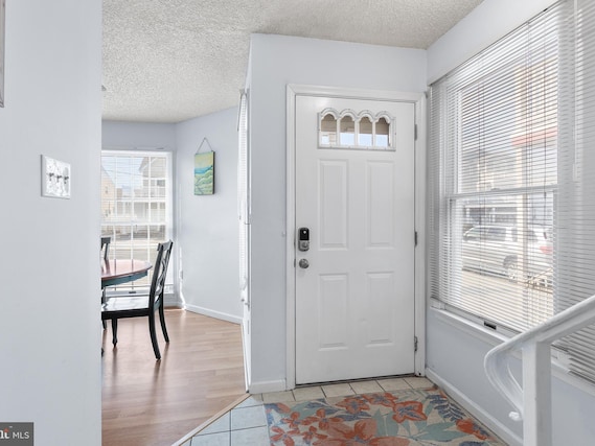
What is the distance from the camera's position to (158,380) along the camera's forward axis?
251 cm

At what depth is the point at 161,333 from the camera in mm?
3553

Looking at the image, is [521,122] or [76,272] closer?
[76,272]

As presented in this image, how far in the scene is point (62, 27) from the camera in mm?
1060

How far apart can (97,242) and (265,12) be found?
170 cm

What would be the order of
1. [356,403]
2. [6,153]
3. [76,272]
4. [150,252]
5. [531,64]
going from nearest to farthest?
[6,153] < [76,272] < [531,64] < [356,403] < [150,252]

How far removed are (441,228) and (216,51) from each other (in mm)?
2163

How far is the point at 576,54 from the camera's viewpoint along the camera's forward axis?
57.8 inches

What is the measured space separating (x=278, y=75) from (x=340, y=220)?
112 centimetres

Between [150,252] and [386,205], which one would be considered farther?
[150,252]

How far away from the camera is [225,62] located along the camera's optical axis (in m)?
2.82

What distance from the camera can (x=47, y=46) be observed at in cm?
97

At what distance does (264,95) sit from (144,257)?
3.24 metres

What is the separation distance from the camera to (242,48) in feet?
8.50

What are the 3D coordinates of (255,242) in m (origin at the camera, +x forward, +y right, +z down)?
(2.37, -0.29, 0.14)

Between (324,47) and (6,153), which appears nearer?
(6,153)

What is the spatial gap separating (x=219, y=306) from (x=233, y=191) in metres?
1.42

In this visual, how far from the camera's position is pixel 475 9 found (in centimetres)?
207

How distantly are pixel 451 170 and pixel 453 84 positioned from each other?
0.58 m

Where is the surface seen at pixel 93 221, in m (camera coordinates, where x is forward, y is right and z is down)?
(1.30, -0.79, 0.00)

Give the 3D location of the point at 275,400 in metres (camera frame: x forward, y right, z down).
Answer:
(2.23, -0.15, 1.17)

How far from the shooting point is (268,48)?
2356 mm

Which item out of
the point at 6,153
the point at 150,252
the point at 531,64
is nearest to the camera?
the point at 6,153
